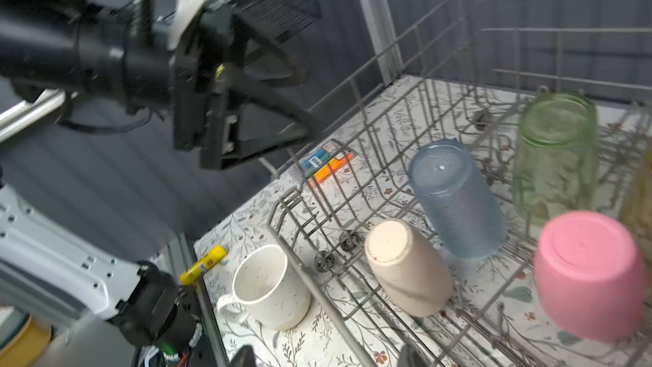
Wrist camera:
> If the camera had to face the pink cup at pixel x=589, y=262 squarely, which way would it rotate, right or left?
Right
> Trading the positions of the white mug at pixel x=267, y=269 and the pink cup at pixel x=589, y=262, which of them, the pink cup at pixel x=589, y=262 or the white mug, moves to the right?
The white mug
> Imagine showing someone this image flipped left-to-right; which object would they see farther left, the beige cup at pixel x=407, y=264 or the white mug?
The beige cup
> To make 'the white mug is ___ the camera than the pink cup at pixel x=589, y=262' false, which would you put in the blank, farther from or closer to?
Closer to
